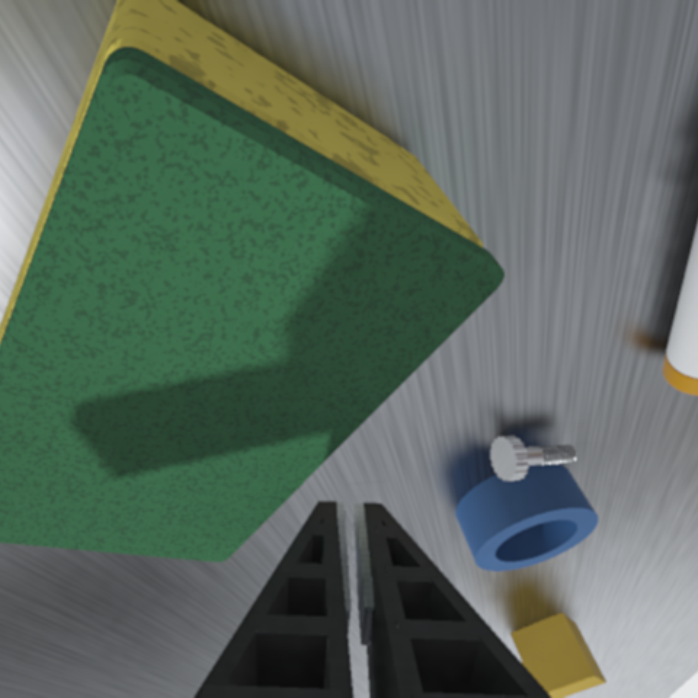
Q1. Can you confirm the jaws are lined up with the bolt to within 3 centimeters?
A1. No

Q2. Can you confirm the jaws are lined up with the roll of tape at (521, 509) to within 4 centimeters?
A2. No

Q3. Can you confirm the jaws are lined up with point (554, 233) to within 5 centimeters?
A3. No

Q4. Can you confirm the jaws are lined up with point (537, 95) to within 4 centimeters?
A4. No

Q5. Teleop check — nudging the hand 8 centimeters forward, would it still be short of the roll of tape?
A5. No

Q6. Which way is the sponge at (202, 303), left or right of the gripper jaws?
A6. From what I can see, left.

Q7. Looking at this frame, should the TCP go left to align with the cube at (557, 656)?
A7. No

